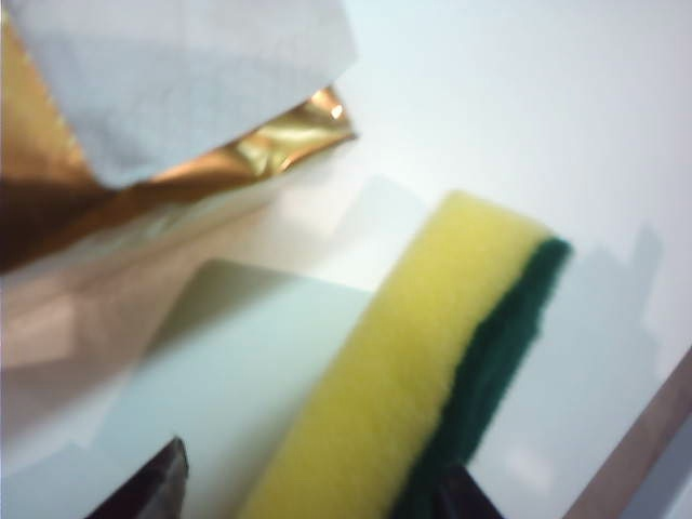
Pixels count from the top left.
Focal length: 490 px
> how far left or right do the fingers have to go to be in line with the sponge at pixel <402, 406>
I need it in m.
0.024 m to the right
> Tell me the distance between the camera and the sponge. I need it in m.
0.162 m
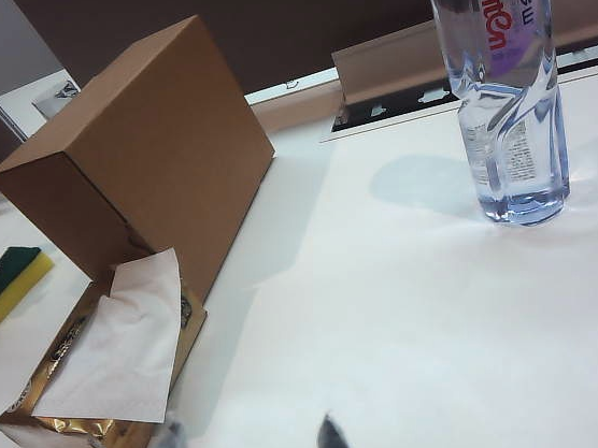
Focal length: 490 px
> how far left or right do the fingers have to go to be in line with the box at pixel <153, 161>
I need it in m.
0.118 m to the left
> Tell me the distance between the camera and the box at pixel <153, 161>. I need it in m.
0.397 m
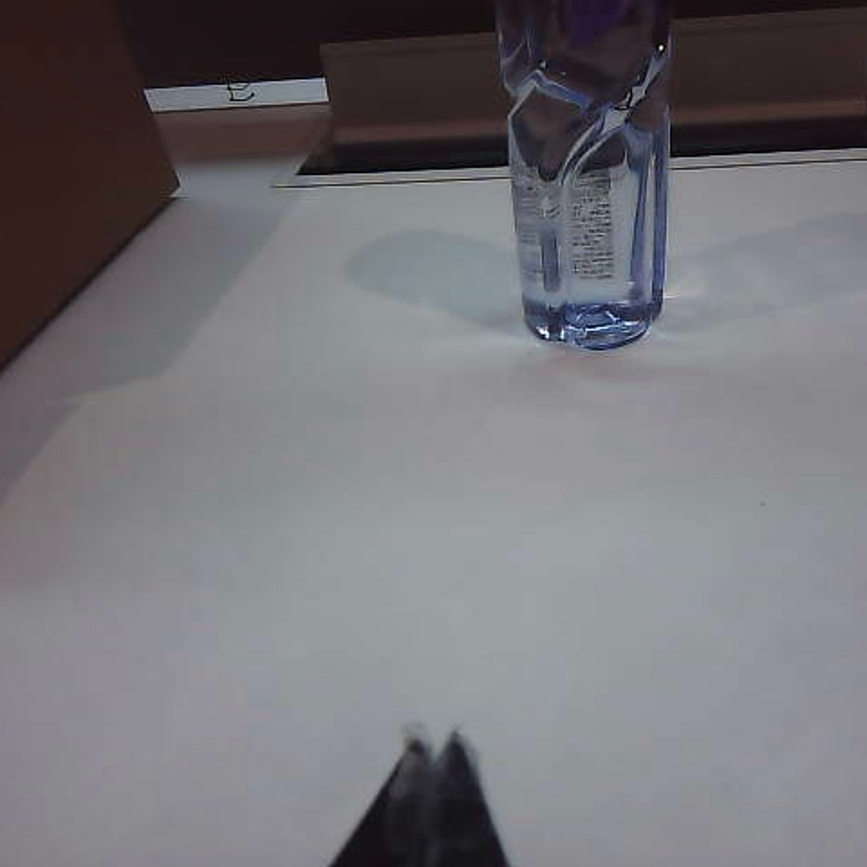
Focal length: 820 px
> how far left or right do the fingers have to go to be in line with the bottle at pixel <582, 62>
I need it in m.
0.026 m to the right
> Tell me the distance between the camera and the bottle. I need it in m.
0.277 m
